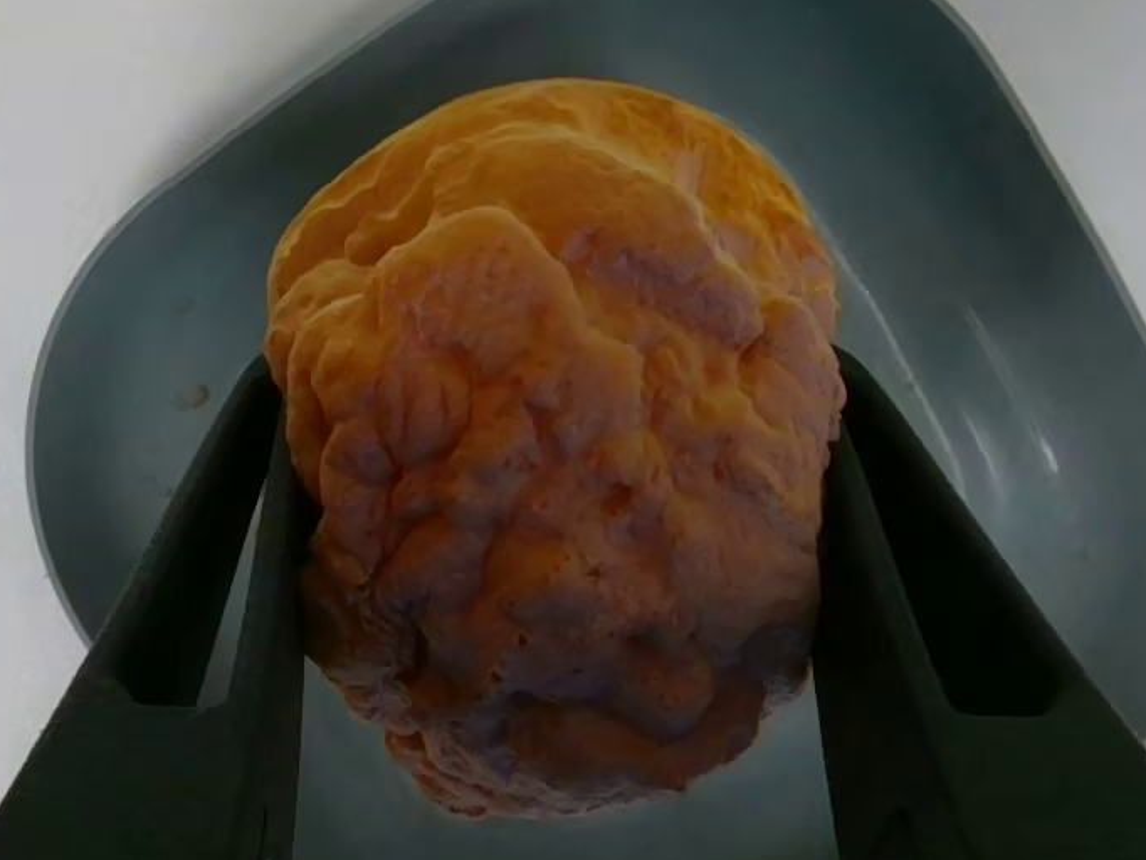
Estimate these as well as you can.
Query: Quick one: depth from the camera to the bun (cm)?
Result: The camera is 9.4 centimetres from the bun.
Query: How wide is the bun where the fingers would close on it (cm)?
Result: It measures about 5.2 centimetres.
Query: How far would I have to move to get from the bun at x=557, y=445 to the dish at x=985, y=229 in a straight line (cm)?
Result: I'd say 8.8 centimetres.
